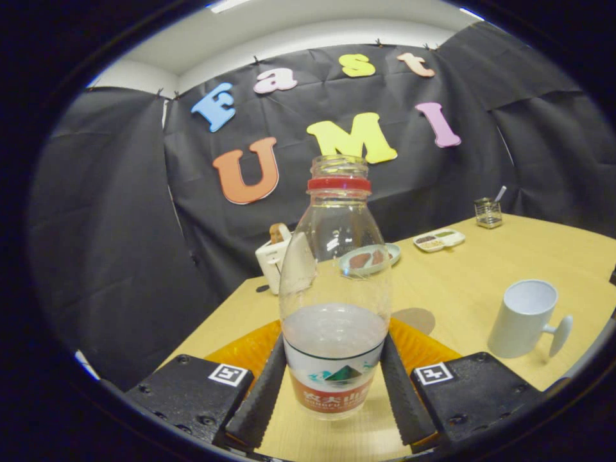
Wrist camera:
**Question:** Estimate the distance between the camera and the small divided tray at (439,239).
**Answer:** about 56.5cm

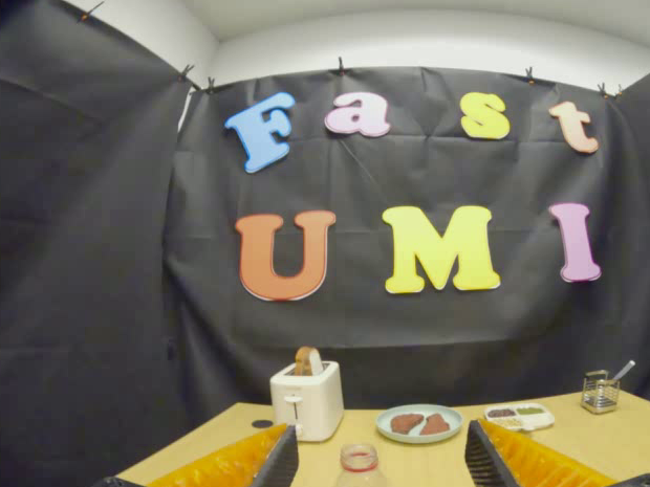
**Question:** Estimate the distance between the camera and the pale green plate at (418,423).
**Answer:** about 60.7cm

